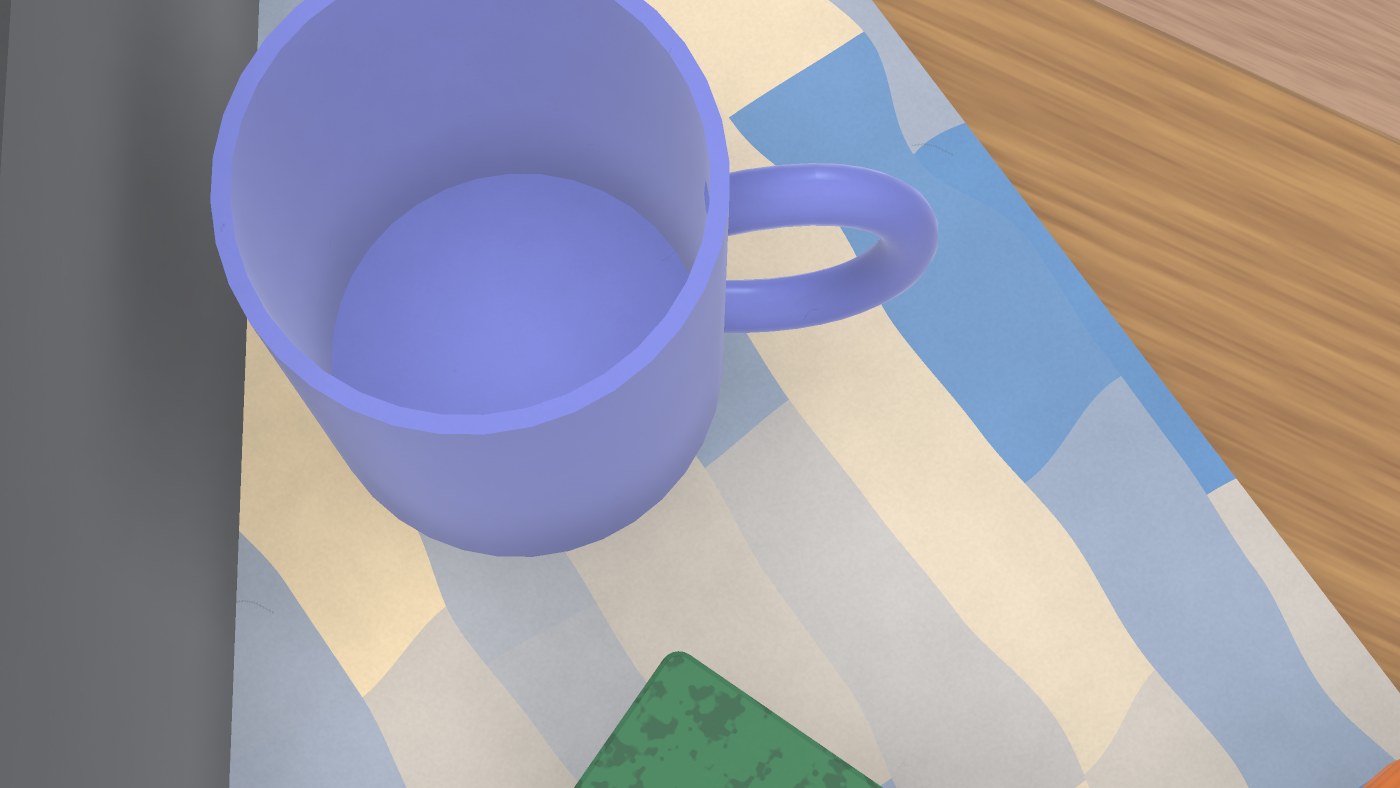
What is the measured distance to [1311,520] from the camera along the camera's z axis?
1.563 ft

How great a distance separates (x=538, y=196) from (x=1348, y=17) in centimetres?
77.2

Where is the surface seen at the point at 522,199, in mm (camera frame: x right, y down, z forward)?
(-35, -38, 485)

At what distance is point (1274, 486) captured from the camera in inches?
18.81

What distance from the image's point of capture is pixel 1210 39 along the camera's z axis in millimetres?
1161

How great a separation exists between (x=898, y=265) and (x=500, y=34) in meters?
0.078

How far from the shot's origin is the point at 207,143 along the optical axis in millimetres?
445

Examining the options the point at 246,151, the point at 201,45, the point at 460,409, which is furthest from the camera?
the point at 460,409

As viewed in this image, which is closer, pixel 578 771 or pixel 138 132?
pixel 138 132

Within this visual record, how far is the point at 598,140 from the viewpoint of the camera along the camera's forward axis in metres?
0.455

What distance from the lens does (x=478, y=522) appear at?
0.438m

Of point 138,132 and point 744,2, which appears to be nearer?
point 138,132

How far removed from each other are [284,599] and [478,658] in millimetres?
39

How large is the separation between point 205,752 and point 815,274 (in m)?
0.140

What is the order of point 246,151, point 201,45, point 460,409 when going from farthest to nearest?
1. point 460,409
2. point 201,45
3. point 246,151

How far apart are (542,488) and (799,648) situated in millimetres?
80

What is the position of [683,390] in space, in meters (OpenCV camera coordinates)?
(-0.003, -0.001, 0.409)

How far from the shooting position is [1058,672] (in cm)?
46.8

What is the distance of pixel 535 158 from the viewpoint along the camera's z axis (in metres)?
0.477

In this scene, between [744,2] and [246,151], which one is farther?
[744,2]

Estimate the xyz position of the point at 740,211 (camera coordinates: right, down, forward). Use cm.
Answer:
(0.6, -2.9, 39.0)

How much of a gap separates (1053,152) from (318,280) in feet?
0.490

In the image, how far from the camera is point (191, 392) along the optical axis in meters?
0.430
